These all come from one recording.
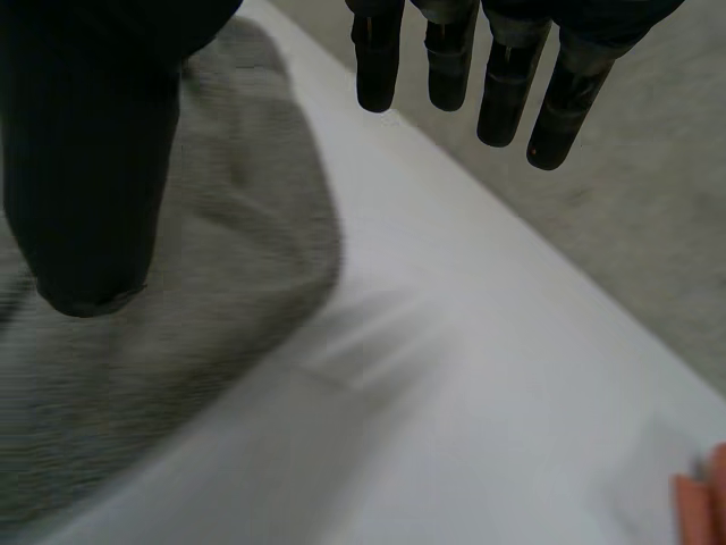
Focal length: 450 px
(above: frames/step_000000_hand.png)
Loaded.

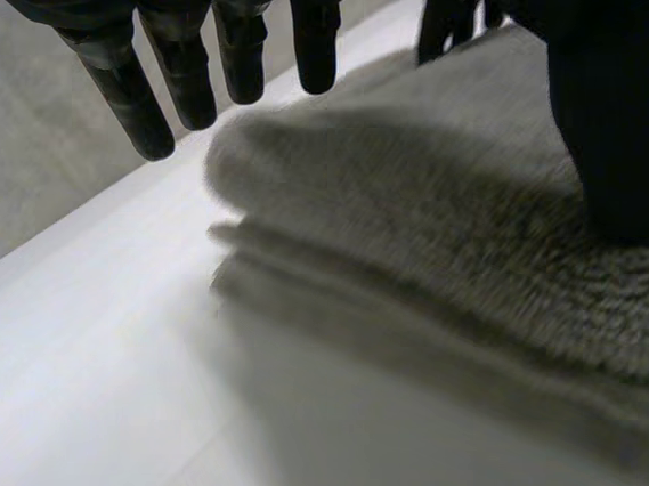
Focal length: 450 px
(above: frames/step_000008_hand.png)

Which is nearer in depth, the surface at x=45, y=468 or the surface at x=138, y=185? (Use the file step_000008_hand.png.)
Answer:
The surface at x=45, y=468 is nearer the lens.
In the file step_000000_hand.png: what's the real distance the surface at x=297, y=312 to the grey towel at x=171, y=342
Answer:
~76 mm
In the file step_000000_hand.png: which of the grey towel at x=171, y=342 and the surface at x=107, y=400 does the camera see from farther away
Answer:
The grey towel at x=171, y=342 is farther.
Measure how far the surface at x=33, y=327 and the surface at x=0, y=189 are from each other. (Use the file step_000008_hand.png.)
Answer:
Around 345 mm, point to point.
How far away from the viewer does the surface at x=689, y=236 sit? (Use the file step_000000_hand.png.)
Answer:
It's 545 mm away.
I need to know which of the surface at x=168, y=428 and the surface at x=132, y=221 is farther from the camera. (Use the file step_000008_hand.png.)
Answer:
That's the surface at x=132, y=221.
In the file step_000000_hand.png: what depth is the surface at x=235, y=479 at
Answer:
Approximately 176 mm.
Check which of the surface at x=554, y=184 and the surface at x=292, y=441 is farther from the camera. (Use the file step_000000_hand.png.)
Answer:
the surface at x=554, y=184
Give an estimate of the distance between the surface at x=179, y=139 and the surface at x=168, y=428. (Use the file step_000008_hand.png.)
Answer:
roughly 562 mm
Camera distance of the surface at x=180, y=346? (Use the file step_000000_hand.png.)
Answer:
Maybe 208 mm.
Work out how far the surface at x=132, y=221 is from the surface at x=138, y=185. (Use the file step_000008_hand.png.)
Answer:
Close to 143 mm.
